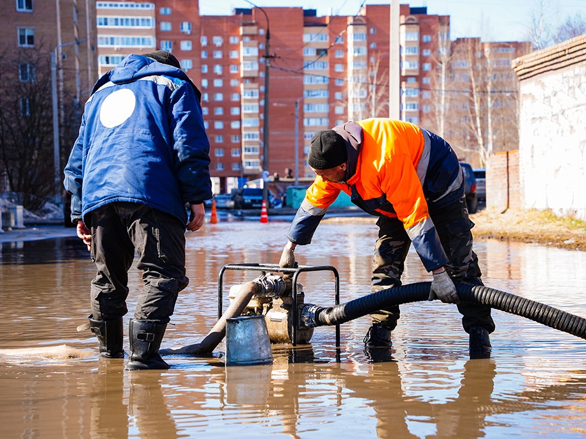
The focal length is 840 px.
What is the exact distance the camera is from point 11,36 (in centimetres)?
5622

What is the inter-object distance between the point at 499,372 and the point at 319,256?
870cm

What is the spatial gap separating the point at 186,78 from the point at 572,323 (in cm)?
266

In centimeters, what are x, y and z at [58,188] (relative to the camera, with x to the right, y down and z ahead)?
(-1084, -142, 3891)

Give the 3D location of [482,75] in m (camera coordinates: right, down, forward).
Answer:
(13.14, -9.96, 58.41)

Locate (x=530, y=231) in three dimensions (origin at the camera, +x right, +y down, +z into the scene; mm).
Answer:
(5136, 258, 18250)

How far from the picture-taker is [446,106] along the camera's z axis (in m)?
69.1

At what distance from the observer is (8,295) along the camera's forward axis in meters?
8.62

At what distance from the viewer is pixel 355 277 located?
10.1 m

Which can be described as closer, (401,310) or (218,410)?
(218,410)

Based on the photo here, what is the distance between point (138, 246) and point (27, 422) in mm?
1266

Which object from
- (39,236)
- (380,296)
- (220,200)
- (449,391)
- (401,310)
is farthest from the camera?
(220,200)

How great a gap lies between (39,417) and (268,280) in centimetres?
196

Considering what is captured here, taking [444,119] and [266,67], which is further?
[444,119]

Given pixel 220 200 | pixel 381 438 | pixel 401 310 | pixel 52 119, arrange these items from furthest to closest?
pixel 220 200
pixel 52 119
pixel 401 310
pixel 381 438

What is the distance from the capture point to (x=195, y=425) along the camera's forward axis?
3.59 meters

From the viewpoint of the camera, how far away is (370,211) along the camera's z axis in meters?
5.27

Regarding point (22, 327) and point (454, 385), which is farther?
point (22, 327)

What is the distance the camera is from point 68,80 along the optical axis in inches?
2206

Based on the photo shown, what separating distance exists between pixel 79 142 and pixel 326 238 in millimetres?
13799

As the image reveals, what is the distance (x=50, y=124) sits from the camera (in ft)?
128

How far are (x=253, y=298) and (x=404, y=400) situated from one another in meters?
1.93

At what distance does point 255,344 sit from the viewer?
4812 millimetres
